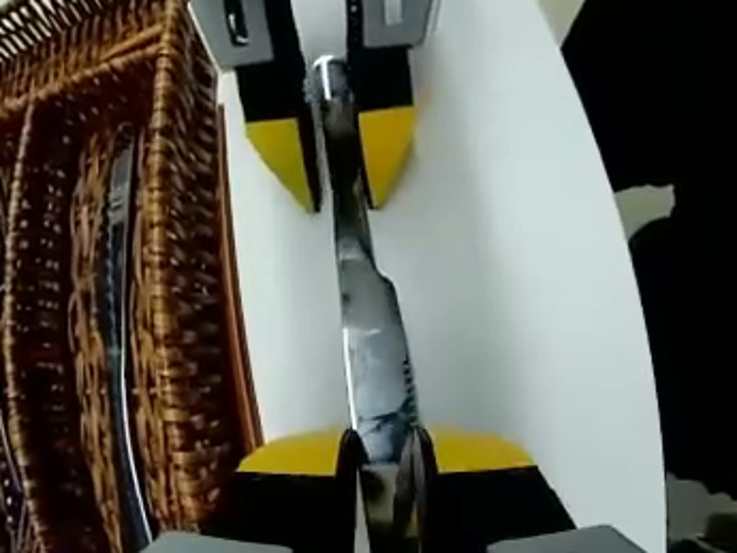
**Question:** In this picture, how far from the camera is the wicker tray near (184, 137)?
**Answer:** 0.167 m

**Question:** hey which is further back, the spot at pixel (154, 289) or the spot at pixel (30, 242)
**Answer:** the spot at pixel (30, 242)

**Question:** What's the camera depth reading for the spot at pixel (199, 169)?
**Answer:** 0.180 m

**Question:** Depth-wise, which is further back, the spot at pixel (88, 445) or the spot at pixel (400, 5)?
**Answer:** the spot at pixel (88, 445)

